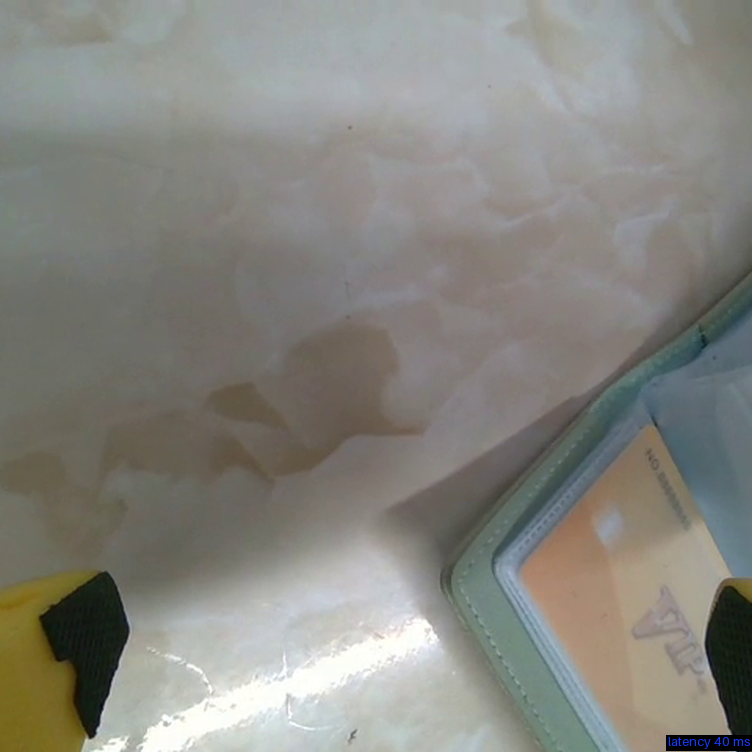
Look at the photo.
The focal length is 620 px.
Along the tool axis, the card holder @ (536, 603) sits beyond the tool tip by 3 cm.
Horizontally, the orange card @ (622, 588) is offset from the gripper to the right.
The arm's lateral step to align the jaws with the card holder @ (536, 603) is 3 cm right.
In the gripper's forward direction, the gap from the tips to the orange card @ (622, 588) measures 4 cm.
